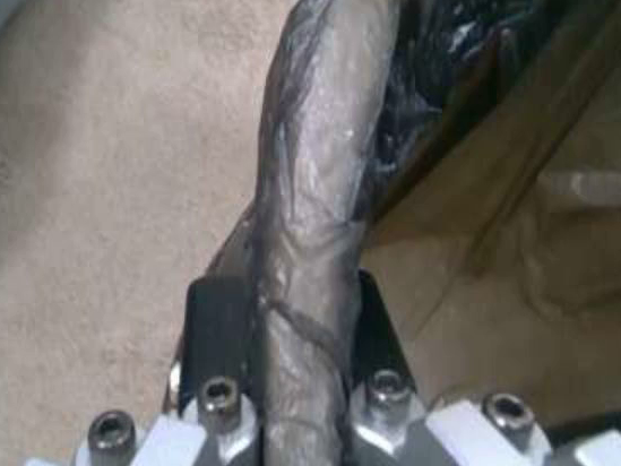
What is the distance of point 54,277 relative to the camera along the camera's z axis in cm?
34.4

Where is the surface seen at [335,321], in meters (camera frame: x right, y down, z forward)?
(0.004, 0.013, 0.109)

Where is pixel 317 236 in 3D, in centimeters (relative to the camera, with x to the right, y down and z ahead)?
(0.1, 0.1, 11.2)

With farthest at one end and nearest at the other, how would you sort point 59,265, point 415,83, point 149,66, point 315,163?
point 149,66
point 59,265
point 415,83
point 315,163

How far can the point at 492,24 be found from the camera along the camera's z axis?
0.184 m

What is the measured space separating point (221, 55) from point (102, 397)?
256 millimetres

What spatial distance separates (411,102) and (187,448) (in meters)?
0.108

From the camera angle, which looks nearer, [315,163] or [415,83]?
[315,163]

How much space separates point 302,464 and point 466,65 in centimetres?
12.4

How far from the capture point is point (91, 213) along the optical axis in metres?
0.373

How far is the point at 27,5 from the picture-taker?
0.437 metres

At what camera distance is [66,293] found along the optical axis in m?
0.342

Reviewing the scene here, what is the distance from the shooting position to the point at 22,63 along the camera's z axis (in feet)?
1.343

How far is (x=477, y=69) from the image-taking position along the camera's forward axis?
0.189 meters

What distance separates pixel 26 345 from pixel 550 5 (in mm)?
302

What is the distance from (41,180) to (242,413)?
0.330 m

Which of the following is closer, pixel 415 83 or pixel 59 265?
pixel 415 83

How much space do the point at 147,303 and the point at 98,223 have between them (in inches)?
2.27

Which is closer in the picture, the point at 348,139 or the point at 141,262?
the point at 348,139

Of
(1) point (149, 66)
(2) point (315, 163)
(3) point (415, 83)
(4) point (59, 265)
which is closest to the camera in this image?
(2) point (315, 163)

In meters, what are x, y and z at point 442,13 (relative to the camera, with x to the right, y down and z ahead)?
(0.036, -0.046, 0.164)

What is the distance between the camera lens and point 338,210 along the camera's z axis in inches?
4.49

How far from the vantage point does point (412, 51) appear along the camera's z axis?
15.1 centimetres
